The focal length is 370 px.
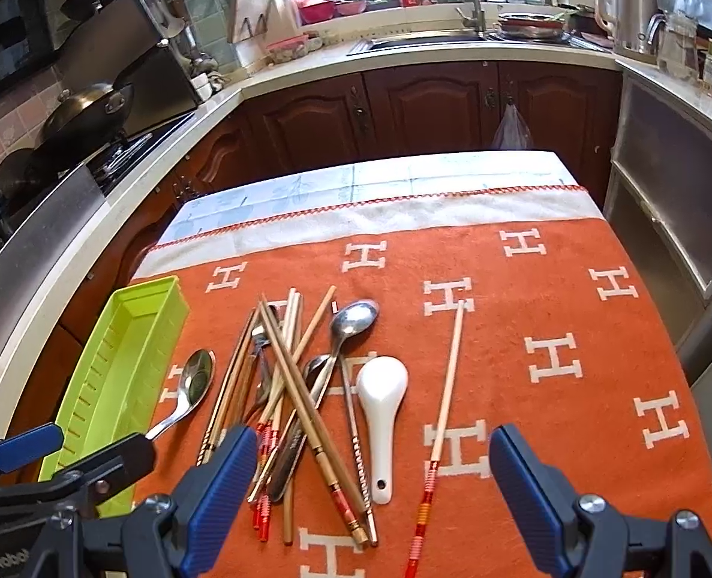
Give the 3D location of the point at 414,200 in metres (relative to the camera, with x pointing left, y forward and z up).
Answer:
(-0.075, 0.461, 0.115)

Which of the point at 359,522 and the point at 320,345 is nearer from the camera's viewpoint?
the point at 359,522

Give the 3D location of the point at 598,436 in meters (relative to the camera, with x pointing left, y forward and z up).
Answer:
(-0.180, 0.212, -0.105)

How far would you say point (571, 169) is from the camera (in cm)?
96.9

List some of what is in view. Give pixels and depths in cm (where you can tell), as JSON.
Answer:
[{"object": "empty lime-green tray", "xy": [126, 372]}, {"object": "lone chopstick", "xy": [441, 421], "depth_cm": 25.2}, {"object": "sink", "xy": [432, 36], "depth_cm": 104.7}, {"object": "white ceramic spoon", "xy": [381, 415], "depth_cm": 25.4}, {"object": "wide steel spoon", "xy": [187, 390], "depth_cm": 32.0}]

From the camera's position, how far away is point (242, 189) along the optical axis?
0.624 meters

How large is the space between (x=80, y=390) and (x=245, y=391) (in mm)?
219

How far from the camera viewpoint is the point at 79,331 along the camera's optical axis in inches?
17.40

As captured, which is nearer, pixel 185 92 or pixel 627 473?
pixel 627 473

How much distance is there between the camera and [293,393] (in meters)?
0.282

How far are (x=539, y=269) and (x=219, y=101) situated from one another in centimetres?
90.8

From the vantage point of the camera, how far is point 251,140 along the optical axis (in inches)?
40.25

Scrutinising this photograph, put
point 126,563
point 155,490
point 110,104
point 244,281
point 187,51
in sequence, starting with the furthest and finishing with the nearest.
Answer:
point 187,51, point 110,104, point 244,281, point 155,490, point 126,563

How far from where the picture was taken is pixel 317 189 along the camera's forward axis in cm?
54.6

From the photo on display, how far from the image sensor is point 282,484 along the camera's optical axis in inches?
9.32

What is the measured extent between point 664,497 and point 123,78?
3.343 feet

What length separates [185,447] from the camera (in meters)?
0.284

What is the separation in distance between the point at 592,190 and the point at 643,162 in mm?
306
